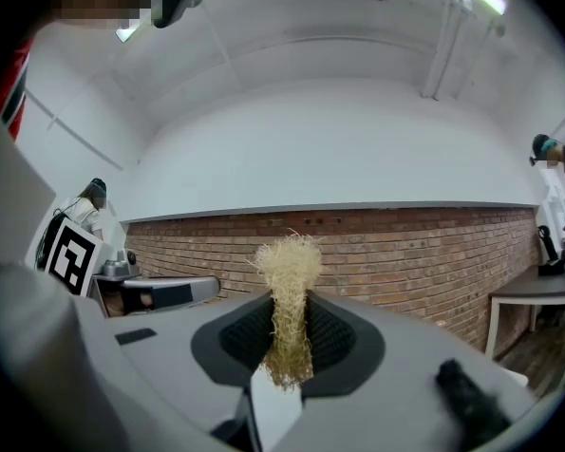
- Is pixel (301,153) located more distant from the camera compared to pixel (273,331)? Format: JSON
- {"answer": true}
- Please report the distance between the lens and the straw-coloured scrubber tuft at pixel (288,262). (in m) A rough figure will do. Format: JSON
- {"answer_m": 0.10}
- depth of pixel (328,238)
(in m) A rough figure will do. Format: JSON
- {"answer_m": 0.83}
